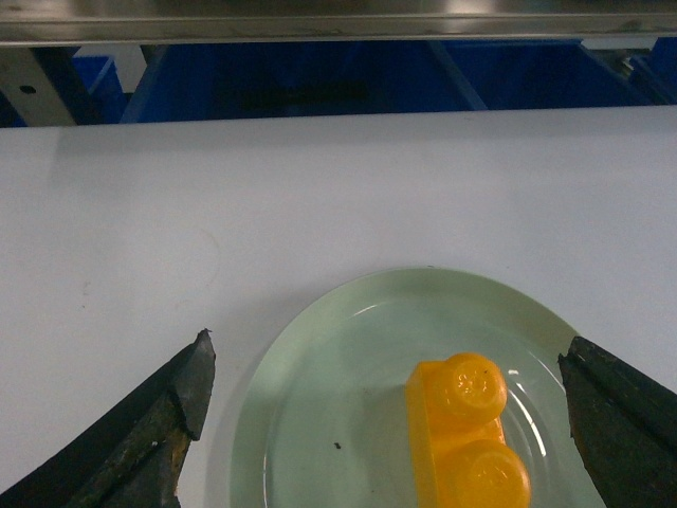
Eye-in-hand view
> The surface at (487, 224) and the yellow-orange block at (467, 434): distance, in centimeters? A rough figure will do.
16
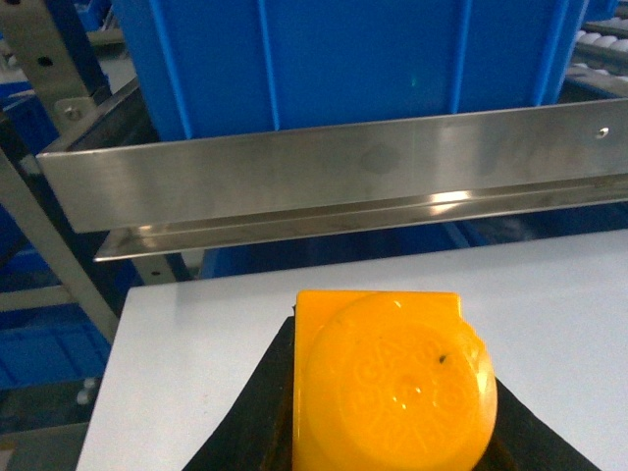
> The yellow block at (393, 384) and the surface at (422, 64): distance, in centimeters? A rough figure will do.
27
